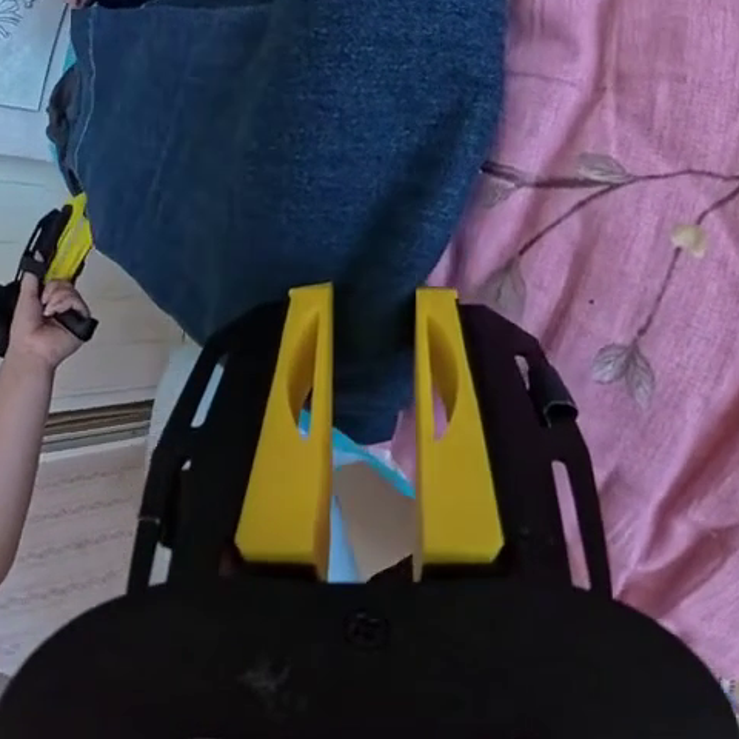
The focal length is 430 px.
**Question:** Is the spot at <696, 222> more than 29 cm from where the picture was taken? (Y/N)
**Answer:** N.

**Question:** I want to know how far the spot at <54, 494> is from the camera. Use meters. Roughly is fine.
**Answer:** Approximately 1.29 m.

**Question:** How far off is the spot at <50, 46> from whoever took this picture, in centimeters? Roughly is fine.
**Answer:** Approximately 65 cm.

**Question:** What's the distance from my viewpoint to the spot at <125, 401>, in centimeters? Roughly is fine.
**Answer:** Approximately 159 cm.

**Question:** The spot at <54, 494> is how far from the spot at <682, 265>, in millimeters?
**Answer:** Approximately 1764 mm.

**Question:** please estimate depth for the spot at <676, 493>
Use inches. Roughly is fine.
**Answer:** Approximately 5 in.

